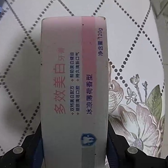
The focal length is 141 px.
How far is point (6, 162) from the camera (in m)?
0.061
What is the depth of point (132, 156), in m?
0.067
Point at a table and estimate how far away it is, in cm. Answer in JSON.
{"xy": [35, 0], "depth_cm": 14.9}
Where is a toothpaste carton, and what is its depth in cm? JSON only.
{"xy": [73, 115], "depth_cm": 8.5}
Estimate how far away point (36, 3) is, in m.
0.148
